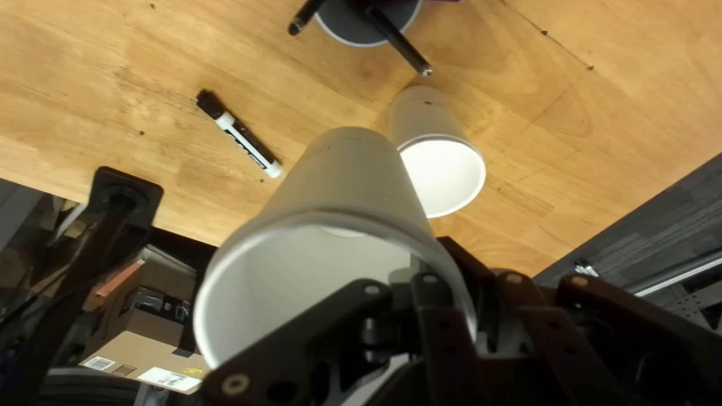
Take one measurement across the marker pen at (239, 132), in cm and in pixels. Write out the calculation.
Real size ≈ 11.9 cm
Edges: (199, 92), (280, 173)
Size in the image = √((280 − 199)² + (173 − 92)²) = 115 px
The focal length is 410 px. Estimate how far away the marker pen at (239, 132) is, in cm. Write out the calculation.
Depth = focal length × real size / size in the image = 410 × 11.9 / 115 = 42.4 cm
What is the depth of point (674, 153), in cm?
49.2
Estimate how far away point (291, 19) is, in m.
0.371
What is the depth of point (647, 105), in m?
0.445
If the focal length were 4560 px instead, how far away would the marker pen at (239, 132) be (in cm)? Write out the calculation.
Depth = focal length × real size / size in the image = 4560 × 11.9 / 115 = 471.9 cm
